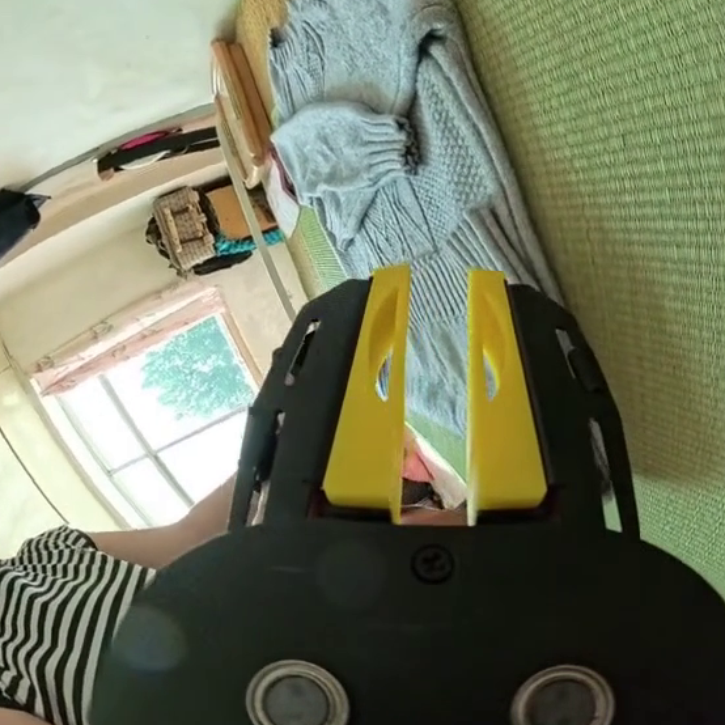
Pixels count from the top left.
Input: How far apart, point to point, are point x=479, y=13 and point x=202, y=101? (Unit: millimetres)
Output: Around 1313 millimetres.
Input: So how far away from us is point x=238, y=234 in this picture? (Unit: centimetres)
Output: The depth is 258.7 centimetres.
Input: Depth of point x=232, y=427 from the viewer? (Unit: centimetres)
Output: The depth is 407.4 centimetres.
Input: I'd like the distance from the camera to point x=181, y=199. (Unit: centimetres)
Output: Somewhere near 226.7 centimetres.
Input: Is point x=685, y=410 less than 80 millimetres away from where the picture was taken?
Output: No.
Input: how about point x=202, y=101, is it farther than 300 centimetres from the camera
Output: No.
